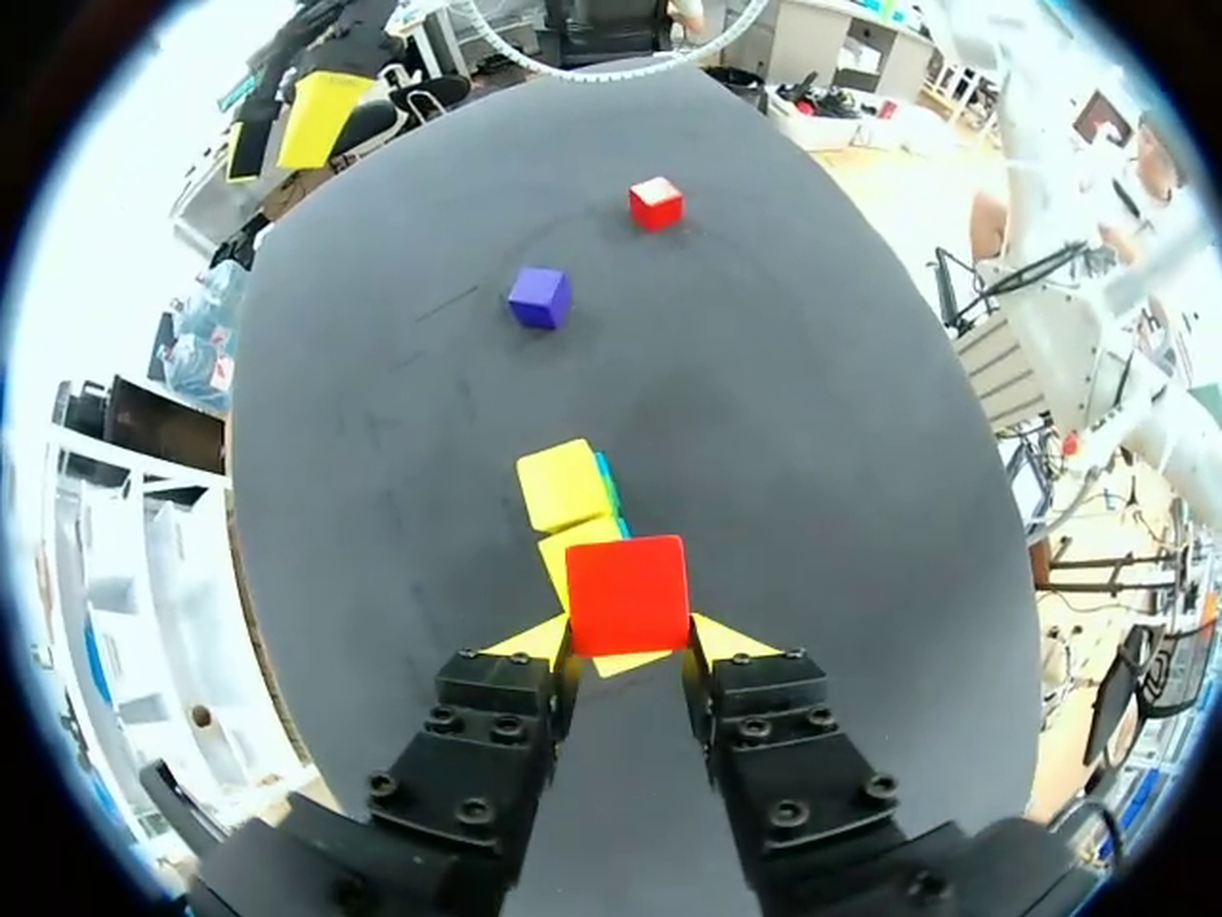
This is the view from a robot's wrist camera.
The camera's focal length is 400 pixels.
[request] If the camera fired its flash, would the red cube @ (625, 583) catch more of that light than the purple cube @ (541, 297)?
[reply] Yes.
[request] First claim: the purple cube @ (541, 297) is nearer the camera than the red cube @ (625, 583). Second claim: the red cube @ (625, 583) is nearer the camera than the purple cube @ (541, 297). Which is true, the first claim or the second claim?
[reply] The second claim.
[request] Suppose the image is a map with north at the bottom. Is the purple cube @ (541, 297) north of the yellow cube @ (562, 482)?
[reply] No.
